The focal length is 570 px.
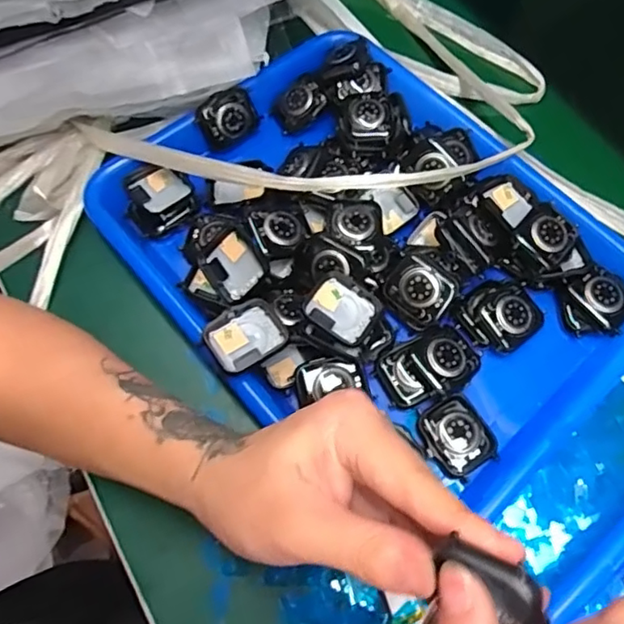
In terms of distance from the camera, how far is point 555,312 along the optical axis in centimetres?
36.5

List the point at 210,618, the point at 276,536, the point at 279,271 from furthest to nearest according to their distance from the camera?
the point at 279,271 → the point at 210,618 → the point at 276,536

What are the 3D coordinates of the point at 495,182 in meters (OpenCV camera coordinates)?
(0.130, -0.092, 0.382)

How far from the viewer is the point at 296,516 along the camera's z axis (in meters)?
0.22

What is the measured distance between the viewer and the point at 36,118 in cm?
38.3

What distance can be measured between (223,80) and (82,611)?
1.247 ft

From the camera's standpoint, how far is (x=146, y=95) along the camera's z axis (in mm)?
396

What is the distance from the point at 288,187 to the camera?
365 millimetres

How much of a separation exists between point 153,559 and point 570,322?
0.28 m

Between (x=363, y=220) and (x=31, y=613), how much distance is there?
0.35 m

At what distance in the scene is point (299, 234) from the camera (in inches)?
14.81

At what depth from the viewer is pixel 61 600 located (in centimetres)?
44.1

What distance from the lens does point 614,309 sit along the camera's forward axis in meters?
0.34

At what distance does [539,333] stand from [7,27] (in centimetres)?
36.4

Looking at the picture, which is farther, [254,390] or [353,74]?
[353,74]

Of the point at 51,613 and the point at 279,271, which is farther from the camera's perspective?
the point at 51,613

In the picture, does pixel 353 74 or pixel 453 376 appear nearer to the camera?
pixel 453 376

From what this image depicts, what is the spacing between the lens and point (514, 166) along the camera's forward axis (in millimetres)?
376

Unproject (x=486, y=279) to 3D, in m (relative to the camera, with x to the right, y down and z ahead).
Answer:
(0.119, -0.023, 0.371)

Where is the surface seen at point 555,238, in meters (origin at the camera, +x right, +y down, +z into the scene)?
(0.158, -0.048, 0.348)

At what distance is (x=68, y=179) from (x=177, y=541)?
0.818ft

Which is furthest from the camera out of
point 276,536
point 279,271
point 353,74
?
point 353,74

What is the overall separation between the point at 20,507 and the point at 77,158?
591 mm
